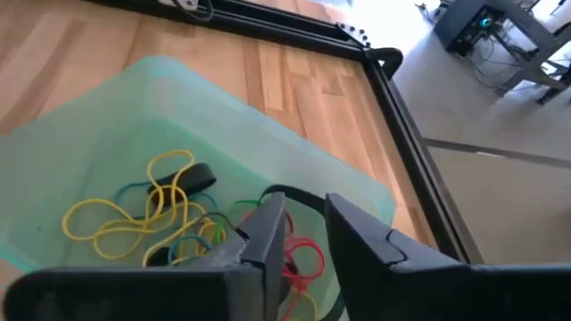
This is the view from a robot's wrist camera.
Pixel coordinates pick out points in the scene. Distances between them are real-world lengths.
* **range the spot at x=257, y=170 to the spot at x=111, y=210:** 0.13 m
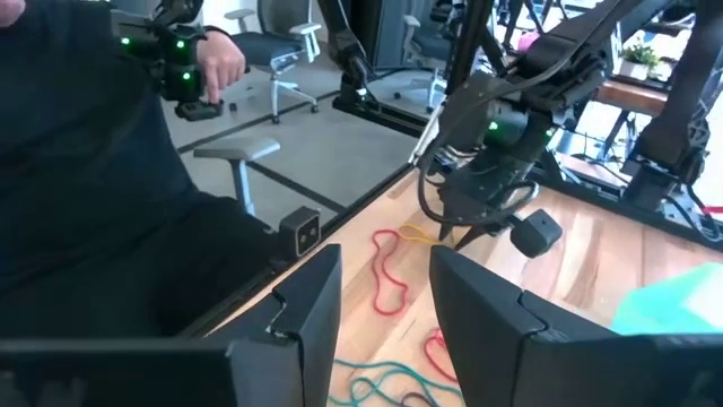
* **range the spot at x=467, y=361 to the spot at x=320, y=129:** 2.72 m
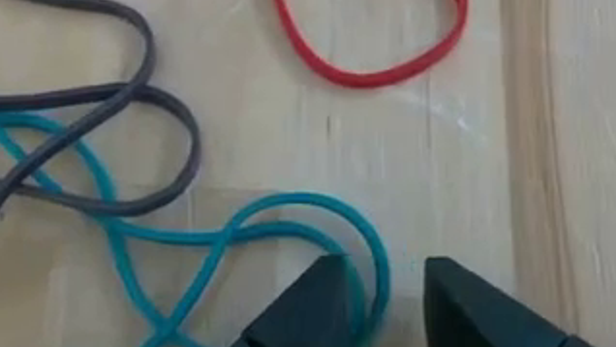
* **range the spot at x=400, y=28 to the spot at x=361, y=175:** 0.03 m
